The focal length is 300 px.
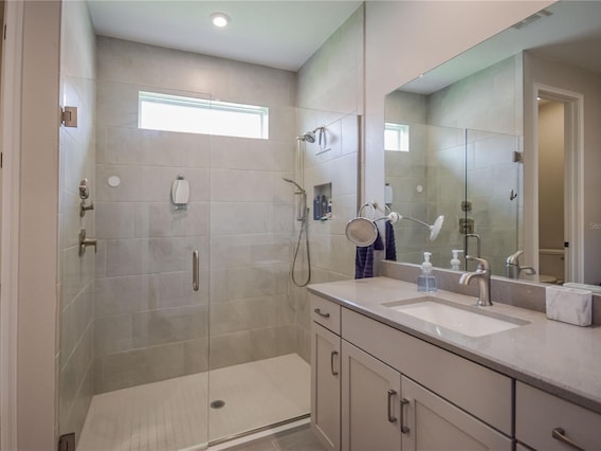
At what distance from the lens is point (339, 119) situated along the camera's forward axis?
238 centimetres

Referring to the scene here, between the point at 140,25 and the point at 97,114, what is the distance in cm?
79

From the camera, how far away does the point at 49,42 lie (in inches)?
53.0

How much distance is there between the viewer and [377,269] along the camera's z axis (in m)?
2.04

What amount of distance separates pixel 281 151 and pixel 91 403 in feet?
7.84

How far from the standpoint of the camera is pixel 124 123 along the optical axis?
2173 millimetres

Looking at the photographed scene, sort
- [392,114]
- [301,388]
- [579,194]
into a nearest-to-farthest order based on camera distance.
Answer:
1. [579,194]
2. [392,114]
3. [301,388]

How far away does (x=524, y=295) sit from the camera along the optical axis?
4.16 ft

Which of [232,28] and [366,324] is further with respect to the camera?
[232,28]

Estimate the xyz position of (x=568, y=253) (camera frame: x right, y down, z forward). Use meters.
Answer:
(1.00, 0.11, 1.18)

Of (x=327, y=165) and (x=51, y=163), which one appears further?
(x=327, y=165)

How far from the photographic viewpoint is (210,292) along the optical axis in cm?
247

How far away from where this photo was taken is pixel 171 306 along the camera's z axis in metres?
2.34

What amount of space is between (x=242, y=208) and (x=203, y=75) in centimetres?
126

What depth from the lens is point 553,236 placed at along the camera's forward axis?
1226 millimetres

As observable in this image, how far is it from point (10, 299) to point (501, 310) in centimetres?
208

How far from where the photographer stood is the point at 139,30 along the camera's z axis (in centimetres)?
233

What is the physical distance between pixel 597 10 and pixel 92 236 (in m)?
2.75

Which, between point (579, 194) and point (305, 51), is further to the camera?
point (305, 51)

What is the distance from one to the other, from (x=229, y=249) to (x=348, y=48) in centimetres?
184

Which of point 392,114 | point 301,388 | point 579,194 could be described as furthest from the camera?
point 301,388

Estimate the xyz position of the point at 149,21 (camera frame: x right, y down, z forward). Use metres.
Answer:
(-1.13, -1.53, 2.24)

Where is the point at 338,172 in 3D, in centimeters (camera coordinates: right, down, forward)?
(29, -42, 240)
